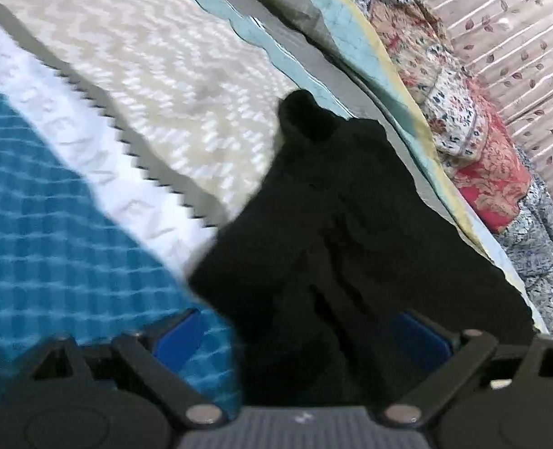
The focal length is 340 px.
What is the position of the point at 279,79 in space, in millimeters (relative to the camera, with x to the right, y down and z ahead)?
(1, -175, 384)

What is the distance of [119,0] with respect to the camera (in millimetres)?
265

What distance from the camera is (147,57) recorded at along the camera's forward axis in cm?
24.8

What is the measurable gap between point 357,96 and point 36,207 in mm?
520

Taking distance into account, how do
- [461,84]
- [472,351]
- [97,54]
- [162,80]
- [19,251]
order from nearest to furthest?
[472,351], [19,251], [97,54], [162,80], [461,84]

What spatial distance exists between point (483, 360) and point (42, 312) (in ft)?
0.51

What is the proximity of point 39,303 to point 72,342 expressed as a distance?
4.3cm

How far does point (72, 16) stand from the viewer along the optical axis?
21.1 centimetres

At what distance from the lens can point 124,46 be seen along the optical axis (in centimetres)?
23.6

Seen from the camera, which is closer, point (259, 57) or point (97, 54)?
point (97, 54)

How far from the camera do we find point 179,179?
20.1 centimetres

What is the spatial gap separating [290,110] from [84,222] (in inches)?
9.42

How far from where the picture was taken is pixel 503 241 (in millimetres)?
733

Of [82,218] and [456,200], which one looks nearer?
[82,218]

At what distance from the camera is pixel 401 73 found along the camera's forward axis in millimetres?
577

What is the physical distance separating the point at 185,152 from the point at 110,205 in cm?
7.0

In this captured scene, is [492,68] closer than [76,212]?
No

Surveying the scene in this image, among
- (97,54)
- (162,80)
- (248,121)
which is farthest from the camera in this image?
(248,121)

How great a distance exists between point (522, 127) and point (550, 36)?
0.44 metres

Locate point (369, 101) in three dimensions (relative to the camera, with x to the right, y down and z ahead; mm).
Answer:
(161, -218, 554)

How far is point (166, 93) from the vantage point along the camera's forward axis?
24.1cm

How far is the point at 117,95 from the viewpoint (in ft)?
0.67

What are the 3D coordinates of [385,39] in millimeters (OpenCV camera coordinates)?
(207, -369, 573)
